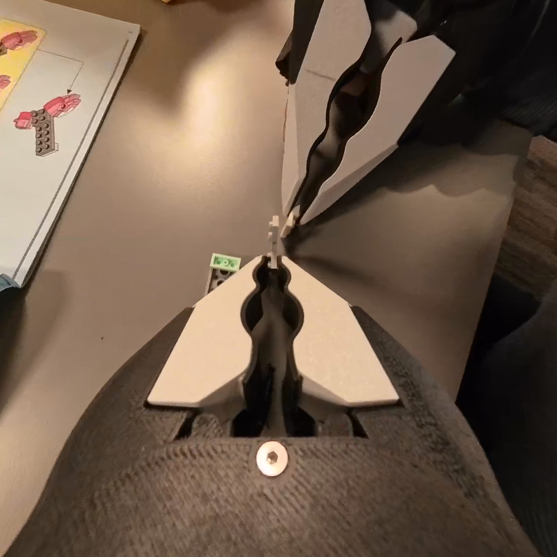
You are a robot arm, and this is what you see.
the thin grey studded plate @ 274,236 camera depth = 138 mm.
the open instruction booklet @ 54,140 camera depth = 153 mm.
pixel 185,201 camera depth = 158 mm.
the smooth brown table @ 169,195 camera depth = 157 mm.
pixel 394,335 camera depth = 157 mm.
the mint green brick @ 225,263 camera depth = 144 mm.
